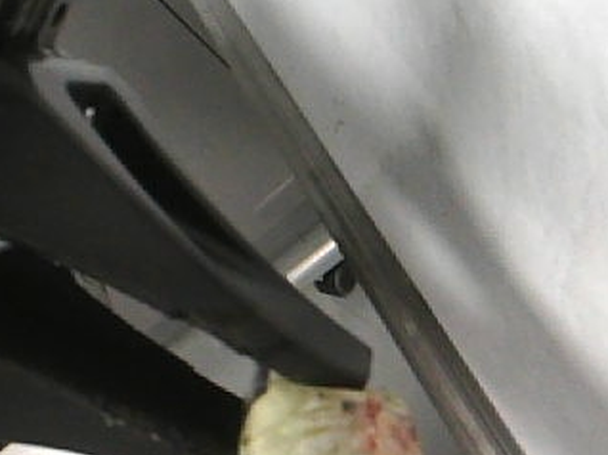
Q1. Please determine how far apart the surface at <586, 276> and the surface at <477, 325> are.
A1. roughly 5.2 centimetres

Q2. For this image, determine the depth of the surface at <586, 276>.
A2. roughly 20.0 centimetres

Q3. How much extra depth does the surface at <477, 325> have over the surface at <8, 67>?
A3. roughly 11.8 centimetres

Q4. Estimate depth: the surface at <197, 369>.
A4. roughly 15.2 centimetres

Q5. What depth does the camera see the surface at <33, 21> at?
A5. roughly 14.4 centimetres

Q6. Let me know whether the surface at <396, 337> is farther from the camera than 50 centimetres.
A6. no

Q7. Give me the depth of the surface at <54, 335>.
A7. roughly 14.0 centimetres

